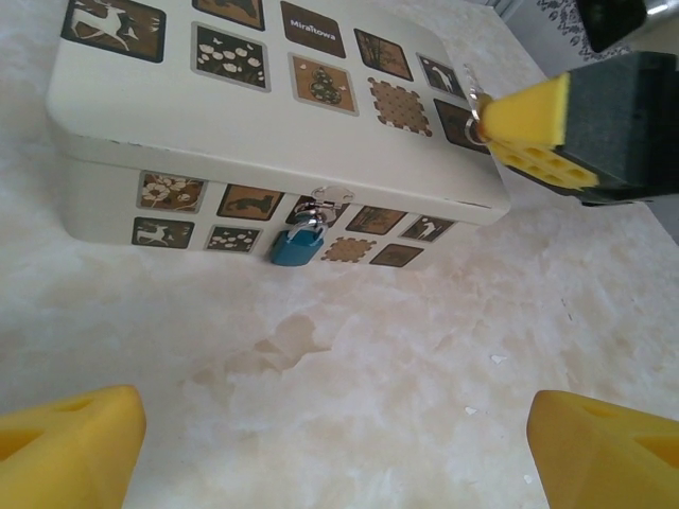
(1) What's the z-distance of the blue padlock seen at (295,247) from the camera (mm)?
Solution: 235 millimeters.
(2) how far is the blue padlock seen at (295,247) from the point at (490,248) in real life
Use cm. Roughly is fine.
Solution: 21 centimeters.
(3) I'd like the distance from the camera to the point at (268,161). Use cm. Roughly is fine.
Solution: 18 centimeters.
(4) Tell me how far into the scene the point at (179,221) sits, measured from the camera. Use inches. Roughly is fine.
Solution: 8 inches.
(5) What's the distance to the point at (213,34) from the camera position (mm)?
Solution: 208 millimeters.
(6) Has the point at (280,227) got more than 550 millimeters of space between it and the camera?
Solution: Nope.
